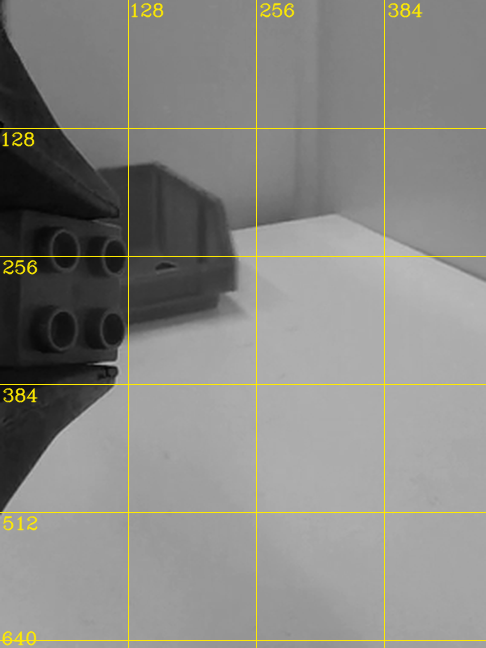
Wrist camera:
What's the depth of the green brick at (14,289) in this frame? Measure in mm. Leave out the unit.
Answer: 125
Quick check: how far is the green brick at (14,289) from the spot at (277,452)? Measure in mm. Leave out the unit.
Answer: 390
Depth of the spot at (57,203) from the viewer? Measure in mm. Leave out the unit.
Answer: 122
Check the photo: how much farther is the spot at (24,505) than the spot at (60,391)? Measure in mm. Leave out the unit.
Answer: 327
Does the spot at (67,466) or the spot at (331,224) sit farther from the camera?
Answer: spot at (331,224)
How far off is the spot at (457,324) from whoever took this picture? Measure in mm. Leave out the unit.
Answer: 689
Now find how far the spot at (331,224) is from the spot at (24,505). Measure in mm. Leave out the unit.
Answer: 659
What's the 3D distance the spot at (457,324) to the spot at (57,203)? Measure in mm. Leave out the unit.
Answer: 619
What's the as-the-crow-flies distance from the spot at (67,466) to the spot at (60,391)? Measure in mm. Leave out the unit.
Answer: 389
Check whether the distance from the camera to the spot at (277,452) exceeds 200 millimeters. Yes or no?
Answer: Yes
